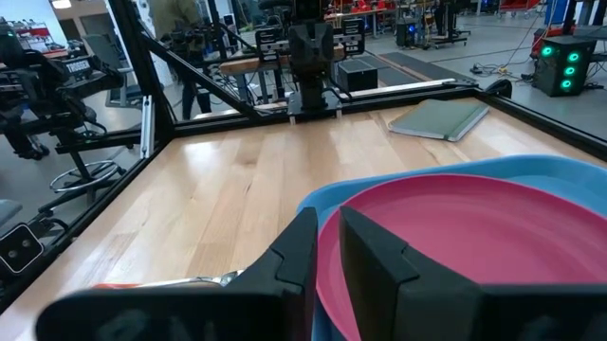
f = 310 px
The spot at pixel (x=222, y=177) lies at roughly 52.1 centimetres from the camera.
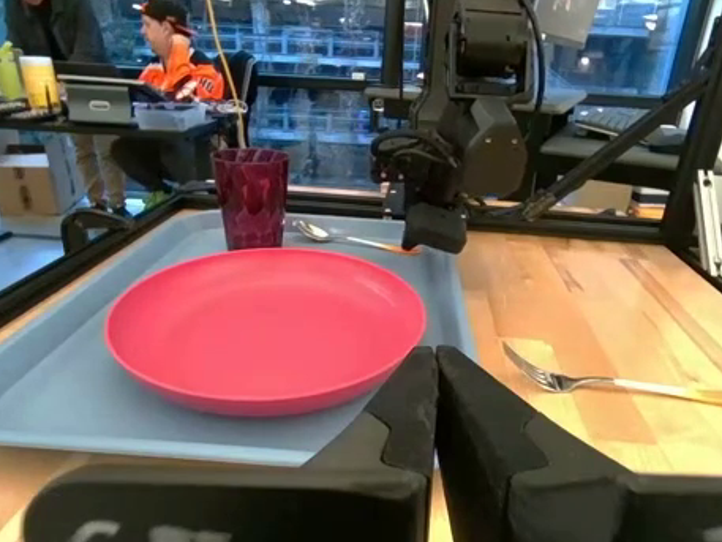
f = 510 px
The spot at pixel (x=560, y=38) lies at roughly 115.4 centimetres from the camera.
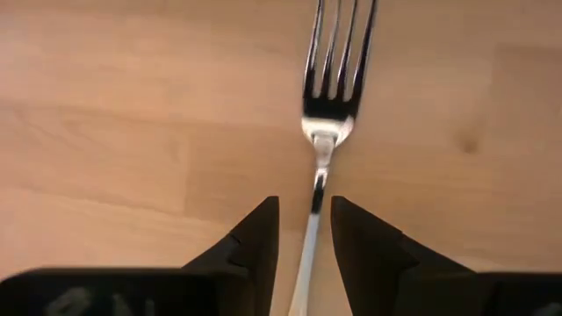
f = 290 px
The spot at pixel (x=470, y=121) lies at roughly 11.7 centimetres from the camera.
